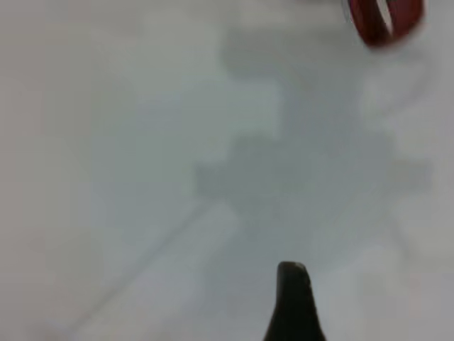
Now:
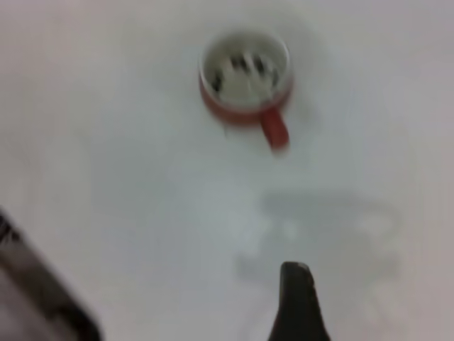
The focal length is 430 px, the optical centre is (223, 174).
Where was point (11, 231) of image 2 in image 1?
out of view
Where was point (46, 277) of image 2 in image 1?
out of view
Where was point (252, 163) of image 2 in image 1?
out of view
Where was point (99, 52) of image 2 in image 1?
out of view
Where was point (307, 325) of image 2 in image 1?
on the gripper
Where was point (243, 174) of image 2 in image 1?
out of view
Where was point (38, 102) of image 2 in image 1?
out of view
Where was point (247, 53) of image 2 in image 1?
out of view
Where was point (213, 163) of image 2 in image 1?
out of view
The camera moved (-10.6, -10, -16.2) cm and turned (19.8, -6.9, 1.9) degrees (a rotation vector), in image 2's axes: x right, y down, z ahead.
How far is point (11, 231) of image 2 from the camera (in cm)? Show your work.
In image 1: out of view, so can't triangulate
Depth ≈ 47.1 cm
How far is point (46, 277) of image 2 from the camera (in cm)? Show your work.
In image 1: out of view, so can't triangulate
Depth ≈ 46.5 cm
